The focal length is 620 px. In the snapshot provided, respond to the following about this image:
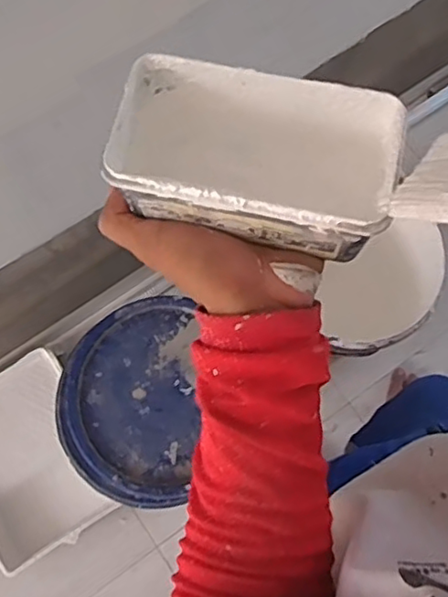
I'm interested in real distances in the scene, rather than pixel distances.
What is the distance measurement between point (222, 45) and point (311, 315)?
537mm

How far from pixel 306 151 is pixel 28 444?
3.576 feet

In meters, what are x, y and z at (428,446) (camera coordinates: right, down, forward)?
(0.145, 0.105, 0.444)

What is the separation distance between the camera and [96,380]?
985mm

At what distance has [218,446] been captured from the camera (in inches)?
13.59

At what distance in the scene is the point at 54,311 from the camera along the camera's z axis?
1213 mm

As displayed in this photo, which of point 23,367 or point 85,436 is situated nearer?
point 85,436

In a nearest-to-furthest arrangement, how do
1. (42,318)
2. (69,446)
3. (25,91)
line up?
(25,91)
(69,446)
(42,318)

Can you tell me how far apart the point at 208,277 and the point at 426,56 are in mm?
1105

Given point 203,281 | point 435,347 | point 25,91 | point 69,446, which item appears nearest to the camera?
point 203,281

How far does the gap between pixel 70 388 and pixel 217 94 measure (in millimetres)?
730

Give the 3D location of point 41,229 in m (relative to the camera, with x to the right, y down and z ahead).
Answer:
(-0.221, -0.083, 0.749)

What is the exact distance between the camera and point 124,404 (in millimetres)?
982

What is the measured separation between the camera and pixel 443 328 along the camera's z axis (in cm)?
139.7

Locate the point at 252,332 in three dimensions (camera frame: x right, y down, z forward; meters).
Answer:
(0.015, 0.017, 0.315)

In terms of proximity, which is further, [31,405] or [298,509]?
[31,405]

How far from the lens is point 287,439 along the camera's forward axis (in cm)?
34.2

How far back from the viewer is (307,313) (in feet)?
1.08

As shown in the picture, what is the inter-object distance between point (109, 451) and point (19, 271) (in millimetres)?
312

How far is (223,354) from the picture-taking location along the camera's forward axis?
0.32 meters

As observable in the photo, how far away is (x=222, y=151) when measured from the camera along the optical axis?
14.48 inches

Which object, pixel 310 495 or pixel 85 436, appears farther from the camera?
pixel 85 436

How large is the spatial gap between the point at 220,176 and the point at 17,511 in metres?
1.10
